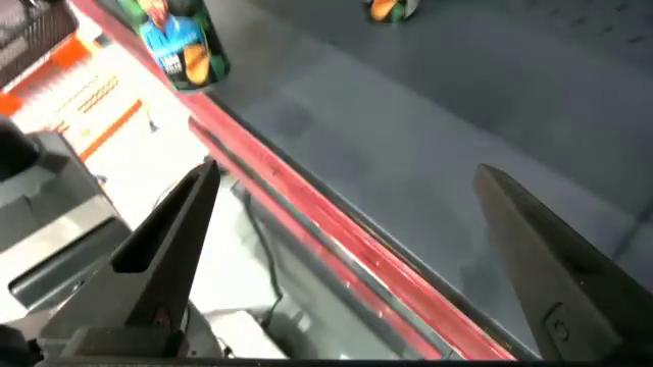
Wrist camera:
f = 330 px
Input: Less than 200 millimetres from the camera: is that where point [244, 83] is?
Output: No
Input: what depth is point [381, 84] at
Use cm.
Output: 36.6
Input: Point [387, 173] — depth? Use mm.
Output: 316
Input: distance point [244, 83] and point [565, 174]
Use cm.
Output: 34.4
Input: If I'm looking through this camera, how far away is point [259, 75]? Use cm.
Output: 40.0
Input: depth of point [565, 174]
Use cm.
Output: 28.9
